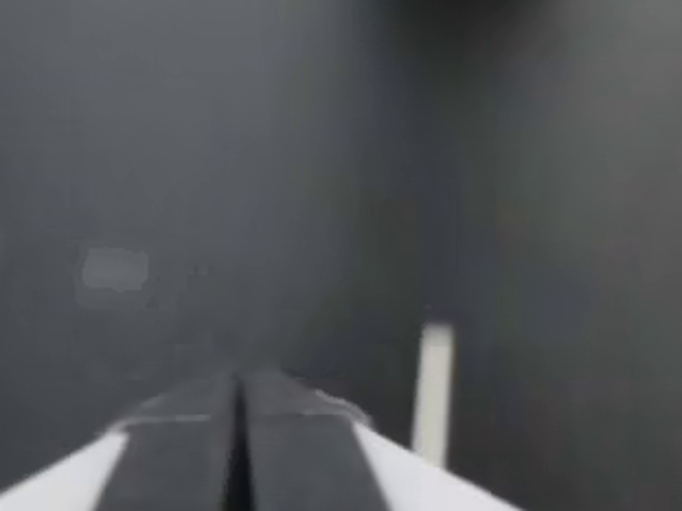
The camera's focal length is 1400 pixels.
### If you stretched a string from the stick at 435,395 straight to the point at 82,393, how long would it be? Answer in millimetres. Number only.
106

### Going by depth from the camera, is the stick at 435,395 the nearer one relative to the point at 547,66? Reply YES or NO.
YES

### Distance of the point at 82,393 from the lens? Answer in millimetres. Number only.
418

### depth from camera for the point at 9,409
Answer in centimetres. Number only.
41.2

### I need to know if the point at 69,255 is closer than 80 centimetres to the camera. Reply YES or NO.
YES

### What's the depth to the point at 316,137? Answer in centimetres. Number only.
50.3

